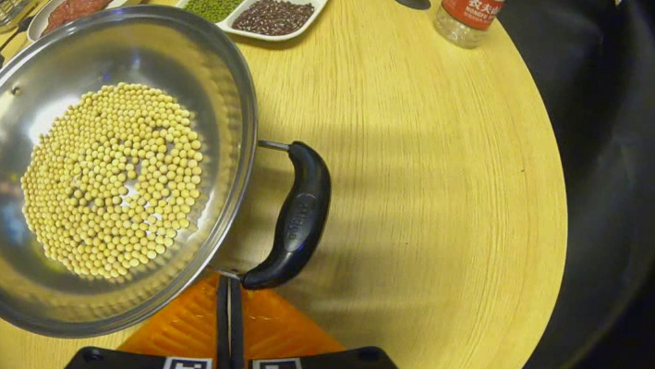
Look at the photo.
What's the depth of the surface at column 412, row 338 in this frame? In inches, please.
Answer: Maybe 7 inches.
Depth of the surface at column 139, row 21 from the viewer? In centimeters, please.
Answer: I'd estimate 16 centimeters.
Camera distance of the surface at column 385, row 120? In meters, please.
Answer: 0.23 meters or so.
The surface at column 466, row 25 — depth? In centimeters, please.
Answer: Somewhere near 25 centimeters.
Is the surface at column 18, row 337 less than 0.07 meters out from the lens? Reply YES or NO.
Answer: NO
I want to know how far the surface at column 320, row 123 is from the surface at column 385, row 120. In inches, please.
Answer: The distance is about 2 inches.
